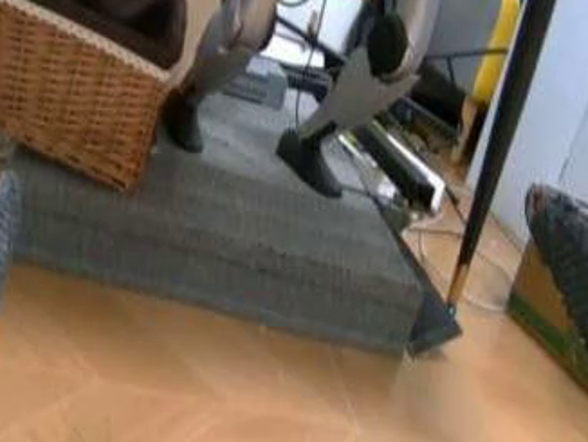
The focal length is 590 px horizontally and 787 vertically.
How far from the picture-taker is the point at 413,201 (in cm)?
149.3

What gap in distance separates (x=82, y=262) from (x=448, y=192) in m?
1.37

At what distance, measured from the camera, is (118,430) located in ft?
2.49

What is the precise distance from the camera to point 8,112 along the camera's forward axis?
930mm

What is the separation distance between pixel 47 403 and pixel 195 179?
1.595ft

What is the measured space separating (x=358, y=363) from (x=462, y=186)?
3.960 feet

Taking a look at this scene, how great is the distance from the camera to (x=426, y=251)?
5.148 ft

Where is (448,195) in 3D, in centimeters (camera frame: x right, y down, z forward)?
(50.0, -6.7, 201.0)

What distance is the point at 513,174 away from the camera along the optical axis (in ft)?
6.36

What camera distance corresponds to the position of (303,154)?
4.419 feet

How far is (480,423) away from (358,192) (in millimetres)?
475

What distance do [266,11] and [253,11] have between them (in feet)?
0.08

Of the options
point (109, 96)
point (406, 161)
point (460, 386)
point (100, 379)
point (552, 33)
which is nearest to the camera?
point (100, 379)

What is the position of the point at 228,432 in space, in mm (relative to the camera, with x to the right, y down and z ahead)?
(-94, 222, 830)

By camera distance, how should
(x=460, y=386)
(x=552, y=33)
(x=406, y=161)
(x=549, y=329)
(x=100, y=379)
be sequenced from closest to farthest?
1. (x=100, y=379)
2. (x=460, y=386)
3. (x=549, y=329)
4. (x=406, y=161)
5. (x=552, y=33)

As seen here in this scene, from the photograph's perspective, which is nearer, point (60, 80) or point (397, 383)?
point (60, 80)

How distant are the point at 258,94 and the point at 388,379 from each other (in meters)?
0.83

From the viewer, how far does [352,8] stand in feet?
8.42

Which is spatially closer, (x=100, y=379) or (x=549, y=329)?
(x=100, y=379)

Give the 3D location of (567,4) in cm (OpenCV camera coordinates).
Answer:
(80.1, -48.4, 182.8)

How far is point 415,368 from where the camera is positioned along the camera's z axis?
3.707 ft

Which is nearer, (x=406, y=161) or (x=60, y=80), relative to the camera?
(x=60, y=80)

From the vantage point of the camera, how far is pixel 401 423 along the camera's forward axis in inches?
38.89
